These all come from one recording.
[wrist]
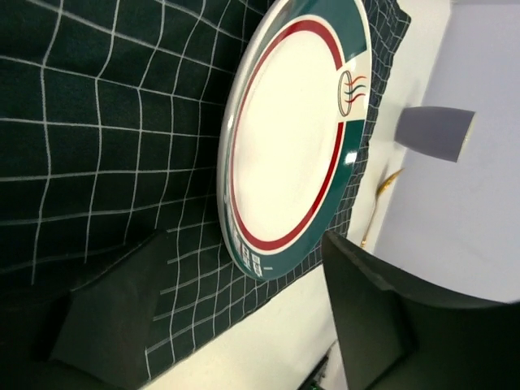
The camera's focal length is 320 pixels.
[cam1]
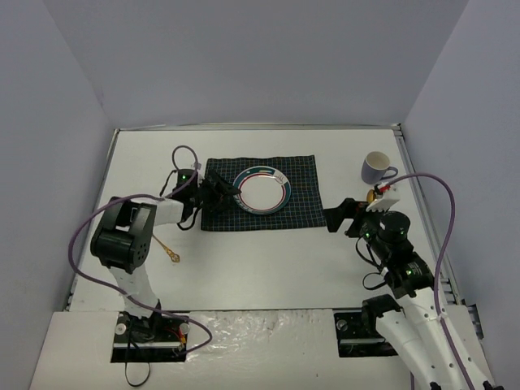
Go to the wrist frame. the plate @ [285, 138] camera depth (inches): 8.4
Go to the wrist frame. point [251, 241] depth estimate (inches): 7.9
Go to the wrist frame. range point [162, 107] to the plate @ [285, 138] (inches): 4.0
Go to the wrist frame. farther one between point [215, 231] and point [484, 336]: point [215, 231]
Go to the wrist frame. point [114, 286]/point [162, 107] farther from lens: point [162, 107]
